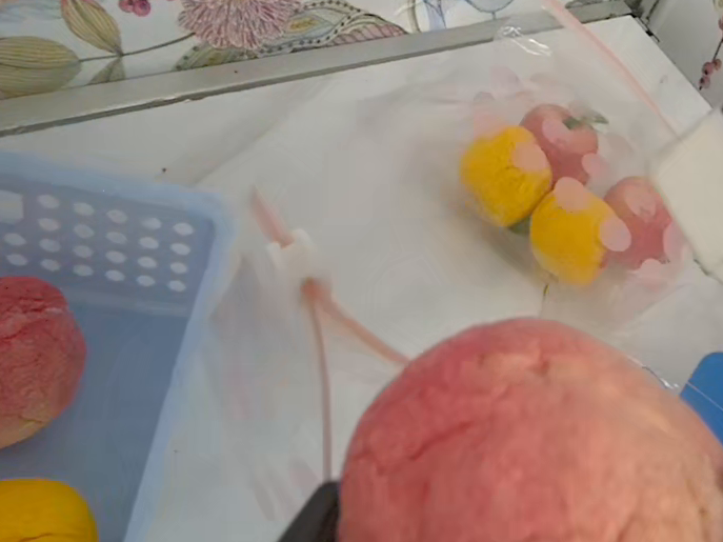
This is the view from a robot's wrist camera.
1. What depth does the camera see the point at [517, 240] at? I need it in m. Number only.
0.511
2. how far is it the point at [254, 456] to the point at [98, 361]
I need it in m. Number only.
0.090
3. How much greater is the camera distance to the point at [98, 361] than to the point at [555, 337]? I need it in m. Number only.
0.312
